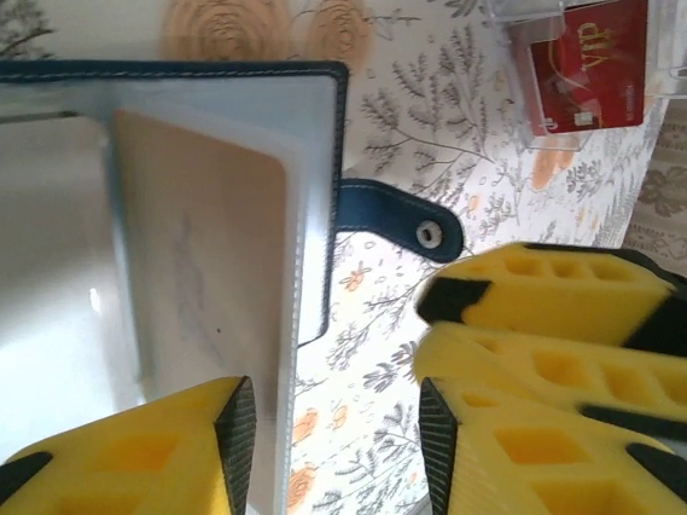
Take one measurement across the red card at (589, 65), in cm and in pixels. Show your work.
Physical span ≈ 5.7 cm
Edges: (519, 72), (644, 60)
Span in the image = √((644 − 519)² + (72 − 60)²) = 126 px
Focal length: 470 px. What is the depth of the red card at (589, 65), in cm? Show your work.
Distance = focal length × physical span ÷ span in the image = 470 × 5.7 ÷ 126 = 21.3 cm
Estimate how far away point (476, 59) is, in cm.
21.7
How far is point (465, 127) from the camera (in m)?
0.23
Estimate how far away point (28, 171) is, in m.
0.10
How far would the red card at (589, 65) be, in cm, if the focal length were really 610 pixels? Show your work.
Distance = focal length × physical span ÷ span in the image = 610 × 5.7 ÷ 126 = 27.6 cm
